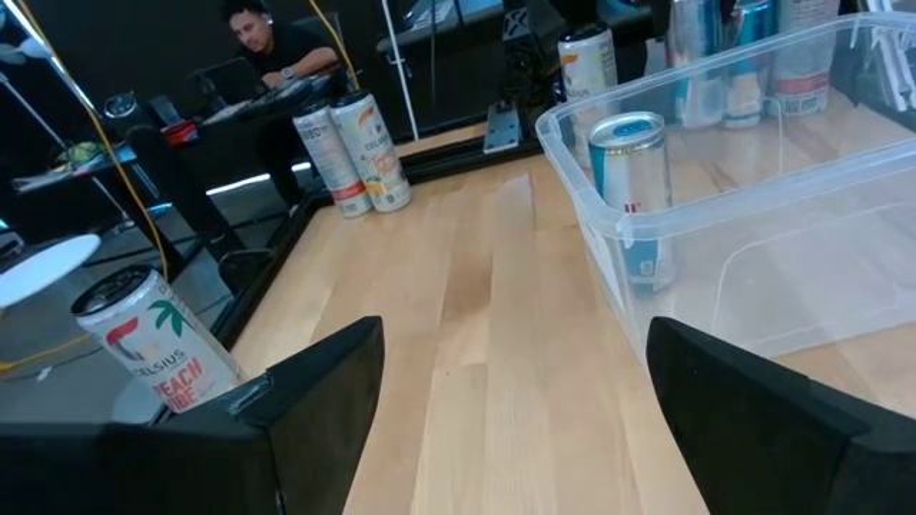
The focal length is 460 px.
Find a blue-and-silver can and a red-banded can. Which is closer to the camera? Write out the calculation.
Blue-and-silver can: pixel (694, 29), depth ≈ 46.9 cm
Red-banded can: pixel (317, 128), depth ≈ 57.7 cm
Comparison: 46.9 < 57.7
Closer to the camera: blue-and-silver can
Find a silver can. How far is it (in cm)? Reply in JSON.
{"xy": [627, 136], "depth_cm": 29.1}
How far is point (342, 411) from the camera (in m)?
0.083
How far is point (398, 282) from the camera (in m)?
0.501
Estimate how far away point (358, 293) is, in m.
0.506
